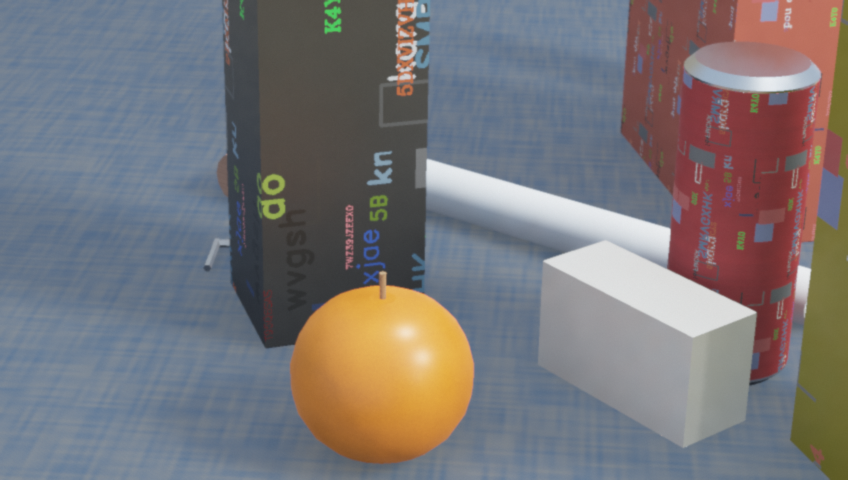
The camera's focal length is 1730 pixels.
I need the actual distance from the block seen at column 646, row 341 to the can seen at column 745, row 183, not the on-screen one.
72 millimeters
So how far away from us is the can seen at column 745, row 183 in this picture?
672 millimeters
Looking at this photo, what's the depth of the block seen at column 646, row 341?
670 millimeters
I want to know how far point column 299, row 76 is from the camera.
692 millimeters
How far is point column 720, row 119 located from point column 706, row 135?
10 millimeters
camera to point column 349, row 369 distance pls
620 millimeters
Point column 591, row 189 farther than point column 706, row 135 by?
234 millimeters
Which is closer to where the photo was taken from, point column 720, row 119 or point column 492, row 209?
point column 720, row 119
